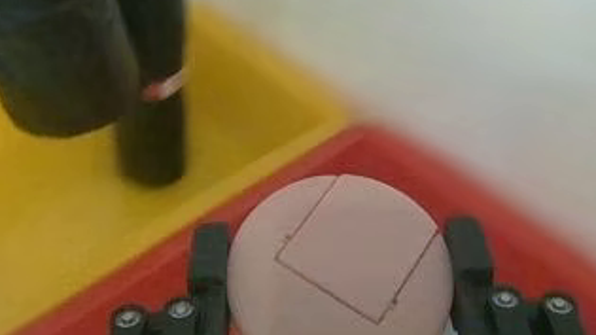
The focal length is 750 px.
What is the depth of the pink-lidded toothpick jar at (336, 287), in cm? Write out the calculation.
True size ~ 4.5 cm
Opposite edges: (227, 291), (451, 284)
Apparent size = sqrt((451 - 227)**2 + (291 - 284)**2) = 224 px
Distance from the camera = focal length * true size / apparent size = 750 * 4.5 / 224 = 15.1 cm
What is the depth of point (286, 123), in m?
0.410
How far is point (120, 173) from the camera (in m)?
0.425
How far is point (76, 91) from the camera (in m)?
0.283
